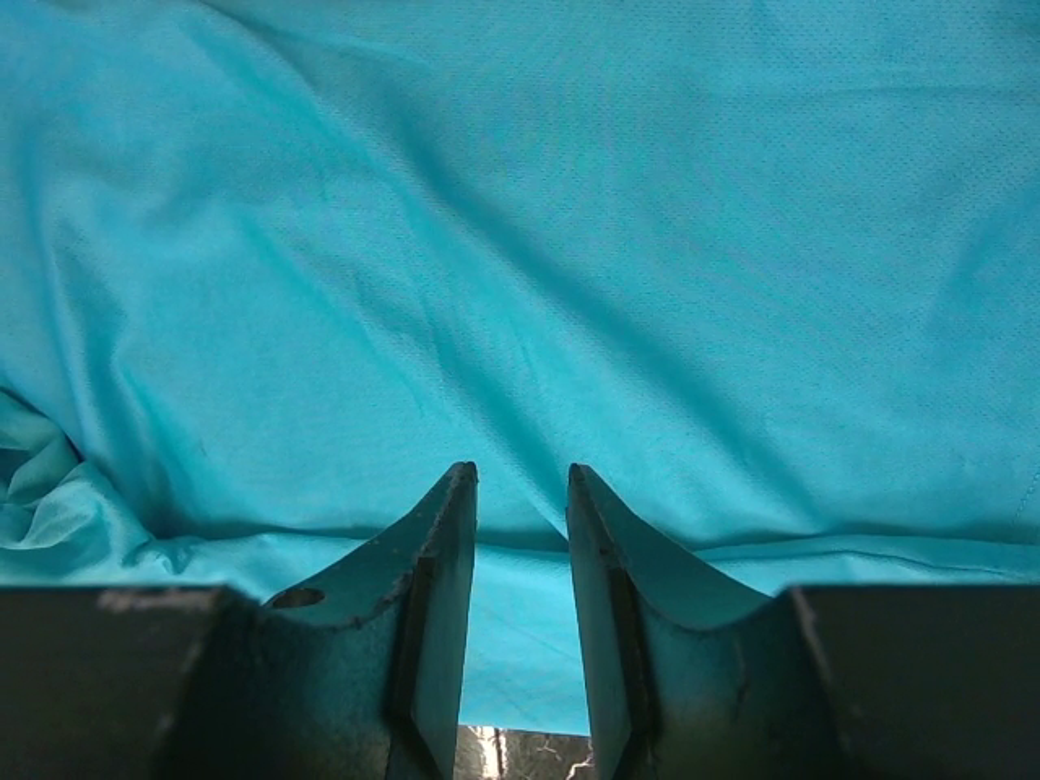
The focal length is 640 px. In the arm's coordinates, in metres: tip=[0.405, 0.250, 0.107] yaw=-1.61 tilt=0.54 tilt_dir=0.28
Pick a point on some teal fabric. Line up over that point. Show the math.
Teal fabric: at (706, 251)
Spot straight below the gripper: (567, 363)
Error right in the picture ≈ 0.046 m
Error up in the picture ≈ 0.041 m
Picture right, in the arm's axes = (cos(yaw), sin(yaw)) = (cos(-1.61), sin(-1.61)) = (-0.039, -0.999)
Picture up, in the arm's axes = (-sin(yaw), cos(yaw)) = (0.999, -0.039)
Move = error right × picture right + error up × picture up = 0.046 × (-0.039, -0.999) + 0.041 × (0.999, -0.039) = (0.039, -0.048) m
Target = tip + move = (0.405, 0.250) + (0.039, -0.048) = (0.444, 0.202) m
Length of the move = √(0.039² + (-0.048)²) = 0.062 m
Lined up before the move (within 0.02 m)? 0.062 ≥ 0.02, so no
